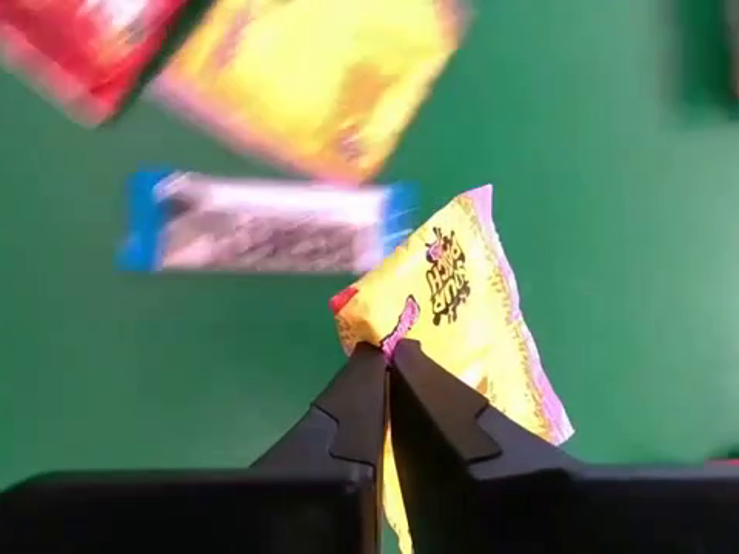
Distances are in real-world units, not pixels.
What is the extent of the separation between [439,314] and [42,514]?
0.310ft

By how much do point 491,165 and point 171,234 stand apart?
0.390 feet

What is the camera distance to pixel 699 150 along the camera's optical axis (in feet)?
0.682

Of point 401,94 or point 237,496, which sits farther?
point 401,94

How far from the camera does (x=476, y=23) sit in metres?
0.190

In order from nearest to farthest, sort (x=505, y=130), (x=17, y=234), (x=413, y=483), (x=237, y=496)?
1. (x=237, y=496)
2. (x=413, y=483)
3. (x=17, y=234)
4. (x=505, y=130)

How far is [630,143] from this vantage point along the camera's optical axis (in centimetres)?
20.2

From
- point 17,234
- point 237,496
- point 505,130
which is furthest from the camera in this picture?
point 505,130

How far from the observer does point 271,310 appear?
17.6 cm

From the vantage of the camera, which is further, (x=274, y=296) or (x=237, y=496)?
(x=274, y=296)

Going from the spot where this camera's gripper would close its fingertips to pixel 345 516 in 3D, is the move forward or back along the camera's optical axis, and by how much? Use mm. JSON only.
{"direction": "back", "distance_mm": 75}

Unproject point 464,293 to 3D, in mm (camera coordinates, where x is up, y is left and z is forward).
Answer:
(-4, -23, 126)

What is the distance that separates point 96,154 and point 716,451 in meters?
0.264

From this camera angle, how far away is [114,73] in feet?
0.526

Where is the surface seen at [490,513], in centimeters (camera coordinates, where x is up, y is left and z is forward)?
(-2.4, -1.2, 5.2)

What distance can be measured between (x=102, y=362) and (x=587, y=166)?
0.634 ft

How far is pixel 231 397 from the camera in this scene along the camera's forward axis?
0.173 meters

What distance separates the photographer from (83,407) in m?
0.164

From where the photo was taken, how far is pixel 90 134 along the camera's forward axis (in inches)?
6.48

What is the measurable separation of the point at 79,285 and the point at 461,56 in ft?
0.526

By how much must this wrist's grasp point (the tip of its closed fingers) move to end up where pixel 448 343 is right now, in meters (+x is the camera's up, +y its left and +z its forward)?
(0.003, -0.014, 0.011)

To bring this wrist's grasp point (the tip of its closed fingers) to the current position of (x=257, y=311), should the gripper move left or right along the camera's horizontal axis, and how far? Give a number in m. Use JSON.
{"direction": "left", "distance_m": 0.044}

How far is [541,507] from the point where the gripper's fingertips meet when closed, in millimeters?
69

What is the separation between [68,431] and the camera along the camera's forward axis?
0.536 feet

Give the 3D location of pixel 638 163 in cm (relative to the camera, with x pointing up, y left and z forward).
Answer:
(4.5, -10.6, 20.3)

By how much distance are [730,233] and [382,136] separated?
15.0cm

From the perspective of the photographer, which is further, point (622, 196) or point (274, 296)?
point (622, 196)
